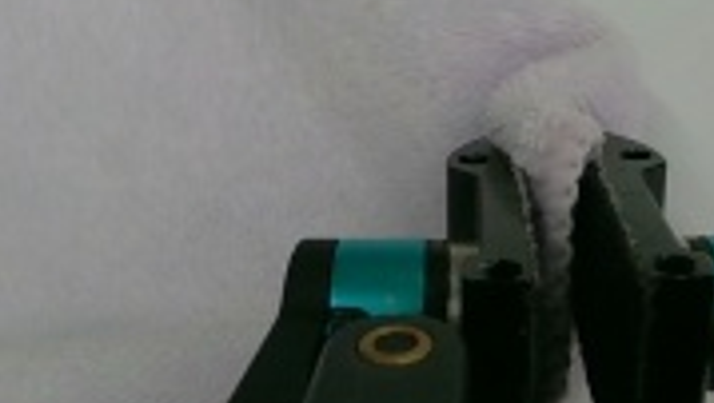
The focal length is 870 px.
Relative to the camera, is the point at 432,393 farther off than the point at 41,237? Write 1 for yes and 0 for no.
0
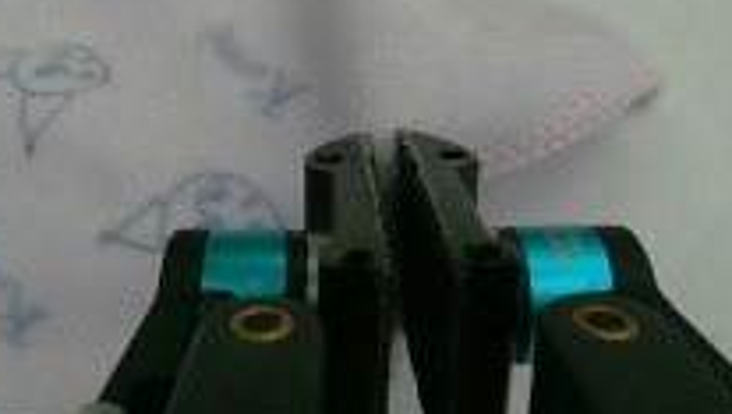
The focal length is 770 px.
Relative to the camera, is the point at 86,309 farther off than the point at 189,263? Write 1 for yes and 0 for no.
1
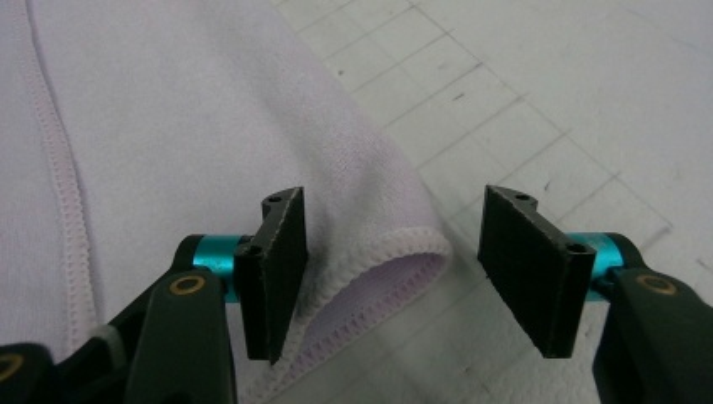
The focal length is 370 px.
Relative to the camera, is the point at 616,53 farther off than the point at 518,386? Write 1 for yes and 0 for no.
1
